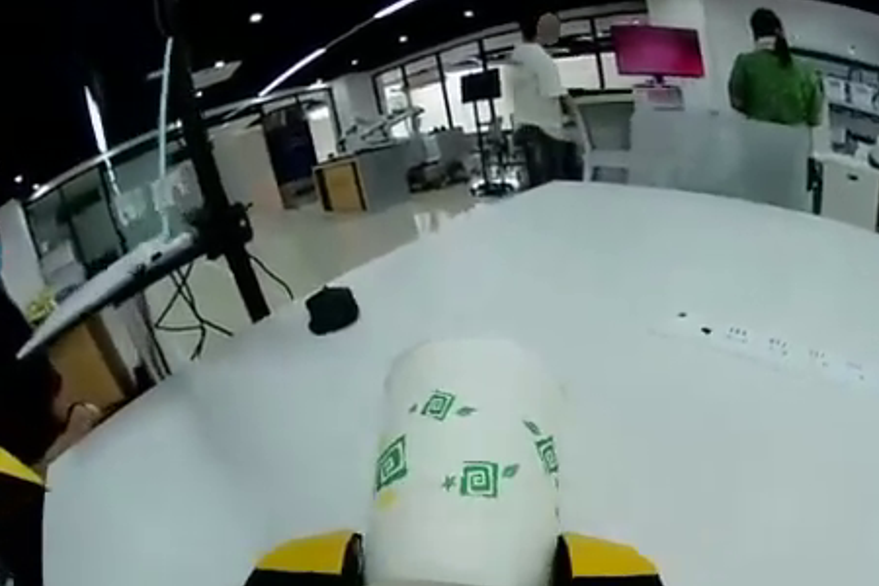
Operator: Looking at the paper cup at (465, 471), how wide is it?
Robot: 5.0cm.
Operator: Camera-to-paper cup at (465, 471) range?
Robot: 9.5cm.
